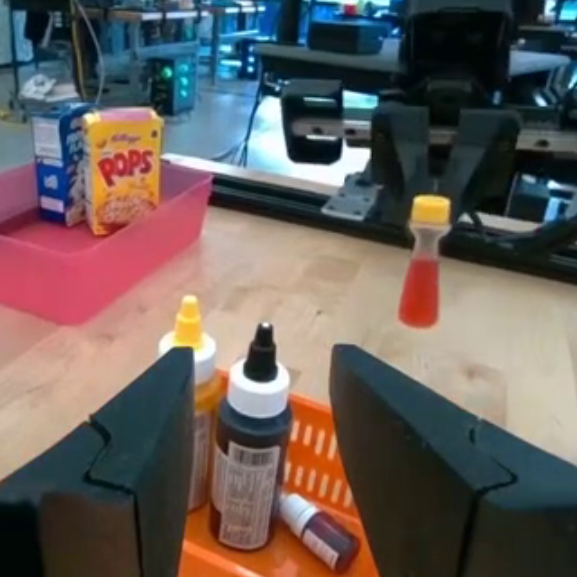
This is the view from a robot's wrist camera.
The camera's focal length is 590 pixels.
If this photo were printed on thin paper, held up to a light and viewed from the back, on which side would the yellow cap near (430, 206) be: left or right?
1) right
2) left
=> 2)
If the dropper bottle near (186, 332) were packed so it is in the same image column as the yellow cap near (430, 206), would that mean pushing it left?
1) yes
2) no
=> 2)
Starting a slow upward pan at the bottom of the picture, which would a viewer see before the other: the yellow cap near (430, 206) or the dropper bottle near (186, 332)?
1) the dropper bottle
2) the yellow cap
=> 1)
